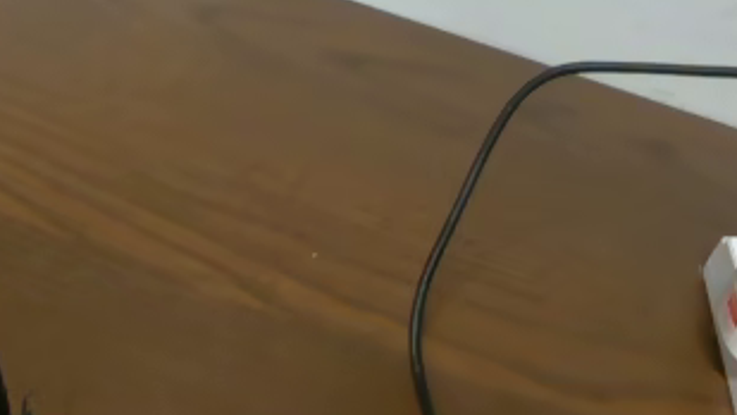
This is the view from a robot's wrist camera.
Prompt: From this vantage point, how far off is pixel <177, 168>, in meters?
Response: 0.391 m.

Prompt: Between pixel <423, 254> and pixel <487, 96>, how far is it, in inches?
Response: 7.3 in.

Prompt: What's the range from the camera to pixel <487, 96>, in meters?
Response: 0.529 m.

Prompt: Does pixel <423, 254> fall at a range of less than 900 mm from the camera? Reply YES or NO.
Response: YES.

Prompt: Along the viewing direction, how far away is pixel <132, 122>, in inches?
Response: 16.2 in.

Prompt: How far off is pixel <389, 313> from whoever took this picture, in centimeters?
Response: 34.6 cm.

